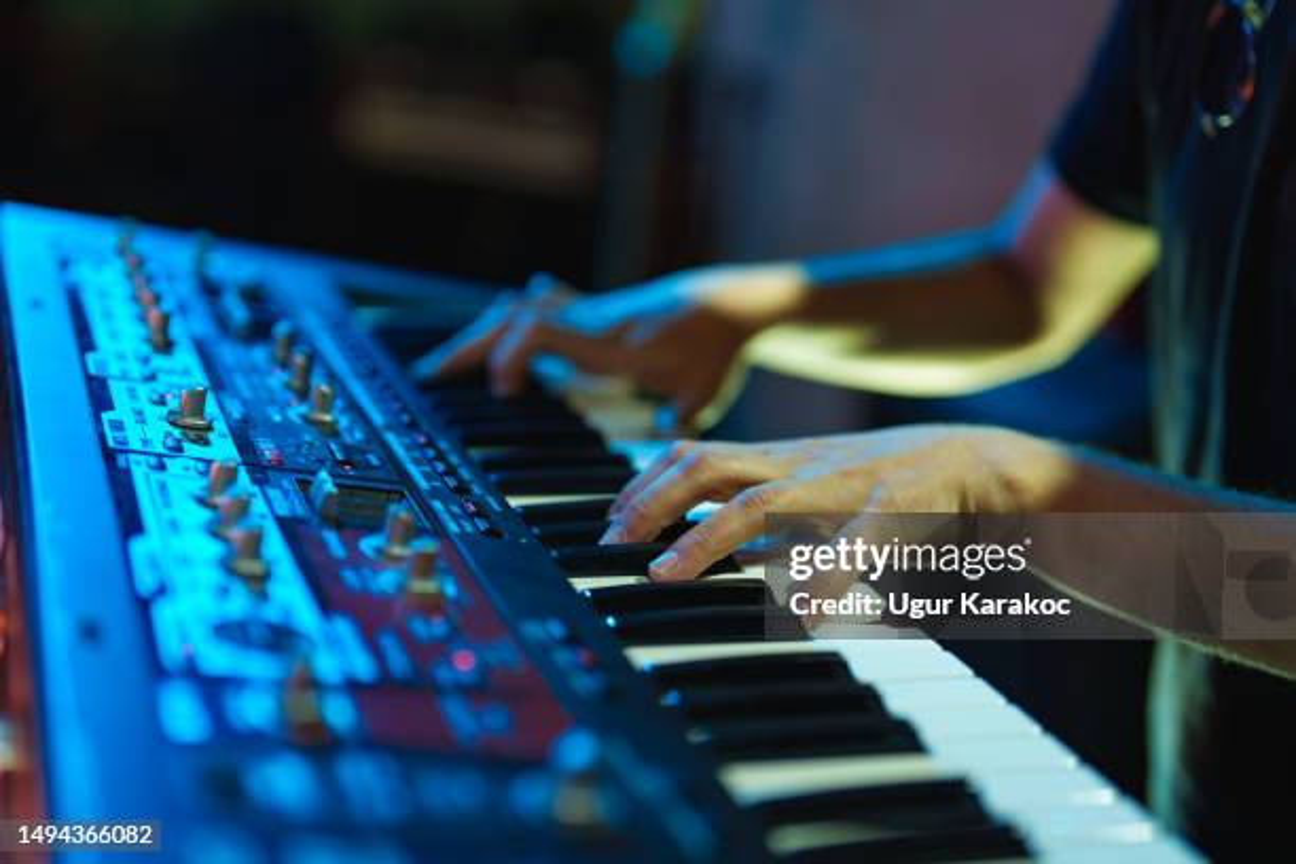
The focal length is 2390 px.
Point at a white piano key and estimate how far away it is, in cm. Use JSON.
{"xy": [822, 774], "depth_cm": 91.5}
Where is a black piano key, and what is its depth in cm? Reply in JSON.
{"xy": [882, 807], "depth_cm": 90.4}
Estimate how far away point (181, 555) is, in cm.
94.4
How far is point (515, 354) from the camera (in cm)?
130.9
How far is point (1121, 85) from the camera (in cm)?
136.7
